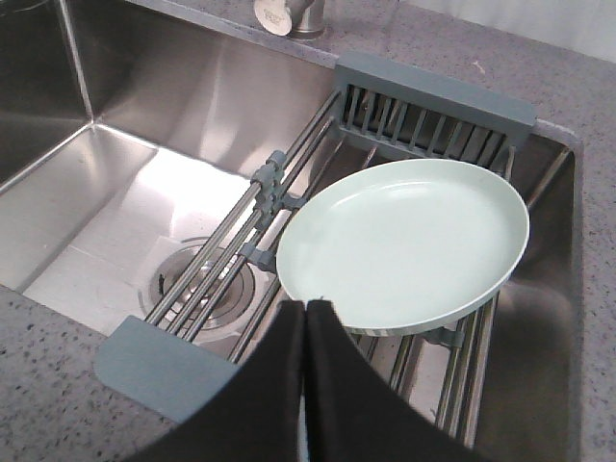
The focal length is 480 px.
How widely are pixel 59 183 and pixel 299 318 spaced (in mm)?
621

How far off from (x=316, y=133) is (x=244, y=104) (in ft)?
0.39

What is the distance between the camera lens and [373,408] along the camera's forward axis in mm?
72

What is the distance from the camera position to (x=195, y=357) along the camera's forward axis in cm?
23.9

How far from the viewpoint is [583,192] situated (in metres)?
0.38

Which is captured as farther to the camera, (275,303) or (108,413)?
(275,303)

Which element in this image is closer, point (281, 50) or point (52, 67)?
point (281, 50)

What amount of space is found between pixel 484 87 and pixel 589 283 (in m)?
0.25

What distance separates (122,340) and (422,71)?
37.9cm

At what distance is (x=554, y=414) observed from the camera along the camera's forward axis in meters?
0.26

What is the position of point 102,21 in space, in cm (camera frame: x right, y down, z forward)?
(-24.7, -23.3, 57.7)

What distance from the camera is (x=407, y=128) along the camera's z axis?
48.9 cm

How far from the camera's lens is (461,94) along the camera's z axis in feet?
1.49

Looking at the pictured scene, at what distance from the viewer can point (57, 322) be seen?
0.25 metres

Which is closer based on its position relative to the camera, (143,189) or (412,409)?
(412,409)

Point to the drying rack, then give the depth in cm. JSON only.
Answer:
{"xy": [432, 101], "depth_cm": 45.2}

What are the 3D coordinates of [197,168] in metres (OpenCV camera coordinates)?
(-0.151, -0.064, 0.651)

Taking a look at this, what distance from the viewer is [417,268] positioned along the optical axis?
345 millimetres
